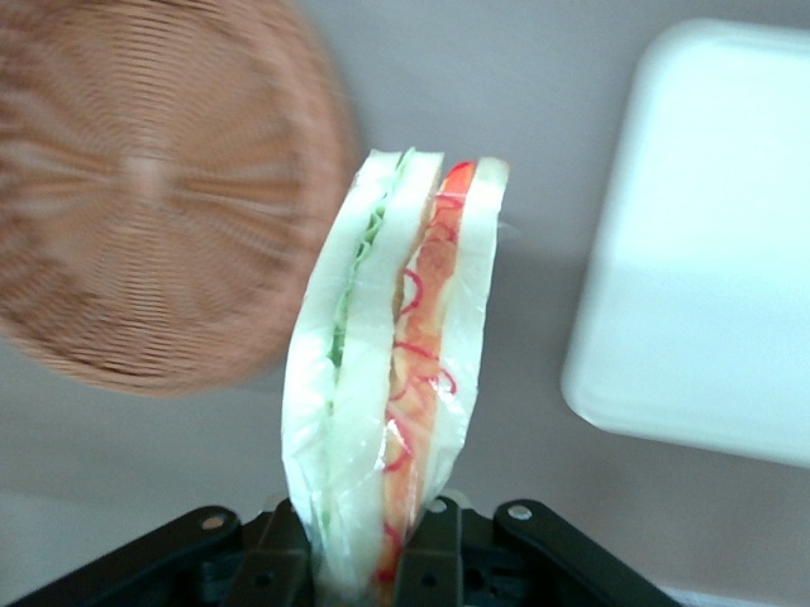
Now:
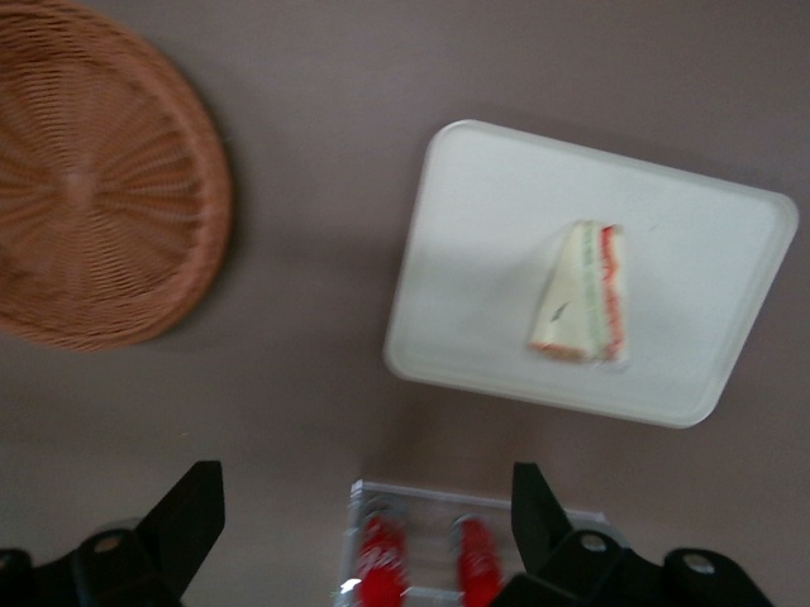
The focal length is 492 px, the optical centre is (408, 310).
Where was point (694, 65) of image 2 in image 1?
out of view
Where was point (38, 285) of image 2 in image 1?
[101, 310]
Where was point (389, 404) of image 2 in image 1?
[564, 462]
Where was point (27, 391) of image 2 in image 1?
[96, 443]
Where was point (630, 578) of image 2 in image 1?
on the gripper
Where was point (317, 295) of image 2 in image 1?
hidden
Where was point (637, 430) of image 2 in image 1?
out of view
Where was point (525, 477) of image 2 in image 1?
on the gripper
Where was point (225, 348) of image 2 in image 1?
hidden
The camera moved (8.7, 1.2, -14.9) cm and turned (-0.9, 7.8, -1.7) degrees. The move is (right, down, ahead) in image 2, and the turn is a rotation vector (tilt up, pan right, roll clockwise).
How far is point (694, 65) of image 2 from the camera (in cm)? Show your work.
Match in image 1: out of view, so can't triangulate
Depth by eye ≈ 44.5 cm
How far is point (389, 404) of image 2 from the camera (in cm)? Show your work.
Match in image 1: (564, 462)
Lens distortion: small
Corrected for the turn = (564, 462) rotated by (0.9, -7.8, 1.7) degrees = (488, 452)
Shift in x = 488 - 389 = 99 px
Pixels from centre = 488 - 408 = 80 px
Depth = (focal length · move right - pixels from centre · move ahead) / shift = (492 · 8.7 - 80 · (-14.9)) / 99 = (4280.4 - (-1192)) / 99 = 5472.4 / 99 = 55.3 cm
